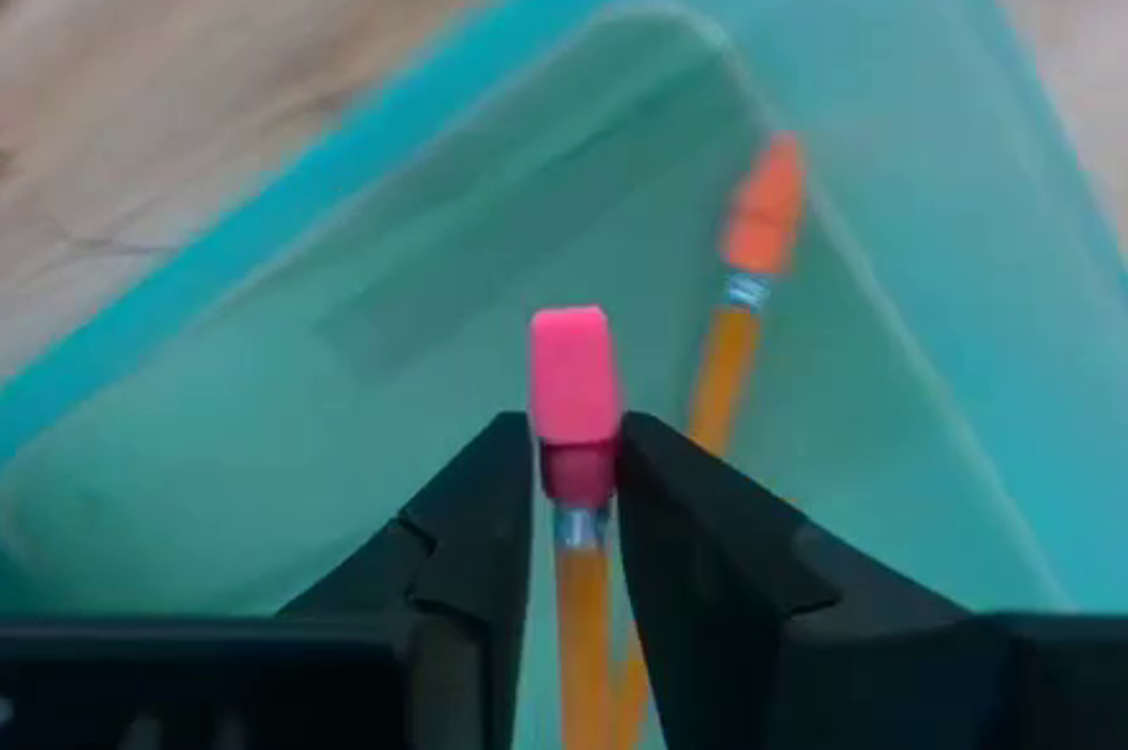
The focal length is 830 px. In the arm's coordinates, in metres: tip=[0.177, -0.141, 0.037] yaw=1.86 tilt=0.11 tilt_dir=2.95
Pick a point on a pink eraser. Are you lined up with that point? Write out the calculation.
Pink eraser: pixel (575, 404)
Going straight down, the gripper lands at: (587, 454)
Offset right in the image ≈ -0.003 m
Offset up in the image ≈ 0.009 m
Image right, in the arm's axes = (cos(yaw), sin(yaw)) = (cos(1.86), sin(1.86)) = (-0.285, 0.958)
Image up, in the arm's axes = (-sin(yaw), cos(yaw)) = (-0.958, -0.285)
Move = offset right * image right + offset up * image up = -0.003 * (-0.285, 0.958) + 0.009 * (-0.958, -0.285) = (-0.008, -0.005) m
New position = tip + move = (0.177, -0.141) + (-0.008, -0.005) = (0.169, -0.146) m
Length of the move = sqrt((-0.008)^2 + (-0.005)^2) = 0.009 m
Lined up (within 0.02 m)? 0.009 < 0.02, so yes
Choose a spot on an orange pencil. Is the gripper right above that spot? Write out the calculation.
Orange pencil: pixel (764, 225)
Going straight down, the gripper lands at: (587, 454)
Offset right in the image ≈ 0.040 m
Offset up in the image ≈ 0.023 m
Image right, in the arm's axes = (cos(yaw), sin(yaw)) = (cos(1.86), sin(1.86)) = (-0.285, 0.958)
Image up, in the arm's axes = (-sin(yaw), cos(yaw)) = (-0.958, -0.285)
Move = offset right * image right + offset up * image up = 0.040 * (-0.285, 0.958) + 0.023 * (-0.958, -0.285) = (-0.033, 0.032) m
New position = tip + move = (0.177, -0.141) + (-0.033, 0.032) = (0.144, -0.109) m
Length of the move = sqrt((-0.033)^2 + 0.032^2) = 0.046 m
Lined up (within 0.02 m)? 0.046 >= 0.02, so no
